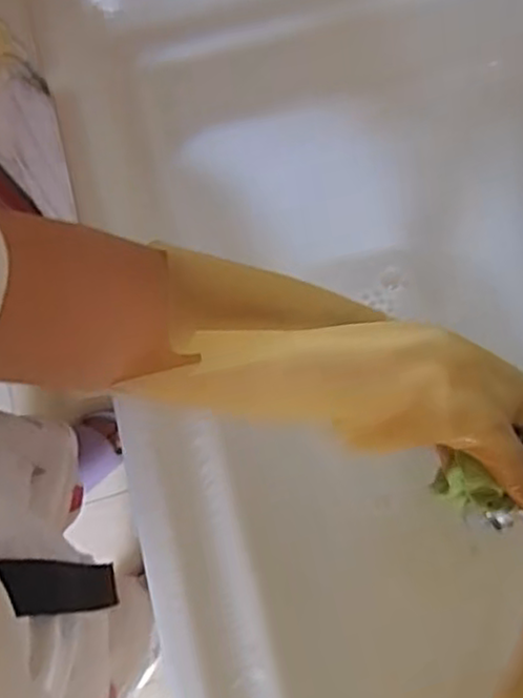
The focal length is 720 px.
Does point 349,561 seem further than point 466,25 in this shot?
Yes

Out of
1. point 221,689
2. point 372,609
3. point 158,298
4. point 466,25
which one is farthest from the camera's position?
point 372,609

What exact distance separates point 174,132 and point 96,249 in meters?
0.28

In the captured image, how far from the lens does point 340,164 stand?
0.57m

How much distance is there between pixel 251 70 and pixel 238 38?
0.03 meters

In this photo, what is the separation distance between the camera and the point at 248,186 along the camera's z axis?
57.0cm

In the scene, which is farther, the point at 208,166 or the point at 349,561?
the point at 349,561

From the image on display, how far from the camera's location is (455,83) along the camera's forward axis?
1.777 ft

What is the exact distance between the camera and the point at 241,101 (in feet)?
1.78

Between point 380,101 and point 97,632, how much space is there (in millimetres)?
472

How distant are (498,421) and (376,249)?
0.27 meters

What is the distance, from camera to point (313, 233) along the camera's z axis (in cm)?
59.8

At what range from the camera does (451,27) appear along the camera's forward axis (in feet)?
1.77

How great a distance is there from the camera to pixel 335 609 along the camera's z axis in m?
0.61

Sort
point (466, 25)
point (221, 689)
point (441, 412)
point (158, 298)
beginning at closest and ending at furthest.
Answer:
point (158, 298)
point (441, 412)
point (221, 689)
point (466, 25)

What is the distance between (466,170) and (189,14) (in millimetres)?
250

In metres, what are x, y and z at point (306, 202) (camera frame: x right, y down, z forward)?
(0.037, -0.121, 0.584)

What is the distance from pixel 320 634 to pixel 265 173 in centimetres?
37.7

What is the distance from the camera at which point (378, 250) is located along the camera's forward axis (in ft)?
1.98

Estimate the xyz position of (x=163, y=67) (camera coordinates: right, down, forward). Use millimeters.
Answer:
(-74, -215, 543)

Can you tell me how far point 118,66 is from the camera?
1.761ft

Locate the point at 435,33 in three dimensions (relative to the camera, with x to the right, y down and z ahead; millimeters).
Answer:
(138, -251, 543)

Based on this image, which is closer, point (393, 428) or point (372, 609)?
point (393, 428)
